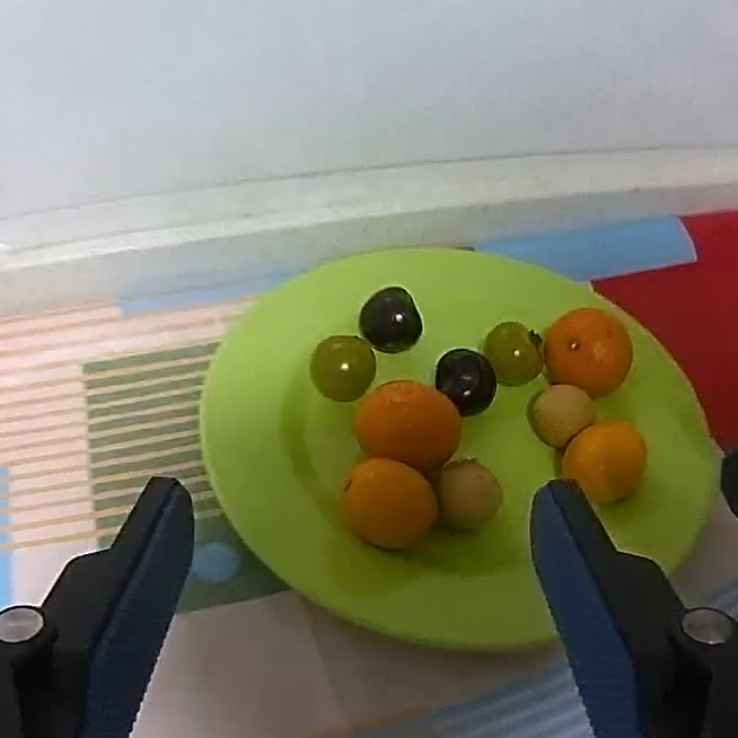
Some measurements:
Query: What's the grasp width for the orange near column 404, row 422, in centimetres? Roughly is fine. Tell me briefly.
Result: The orange near column 404, row 422 is roughly 4 centimetres across.
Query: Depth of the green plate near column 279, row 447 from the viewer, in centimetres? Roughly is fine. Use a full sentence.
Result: The green plate near column 279, row 447 lies at roughly 27 centimetres from the camera.
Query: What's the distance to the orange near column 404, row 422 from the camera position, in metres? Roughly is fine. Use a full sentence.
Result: The estimated depth of the orange near column 404, row 422 from the camera is 0.25 metres.
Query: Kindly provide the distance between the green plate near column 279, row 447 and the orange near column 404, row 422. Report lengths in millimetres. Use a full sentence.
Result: The orange near column 404, row 422 lies at a distance from the green plate near column 279, row 447 of about 53 millimetres.
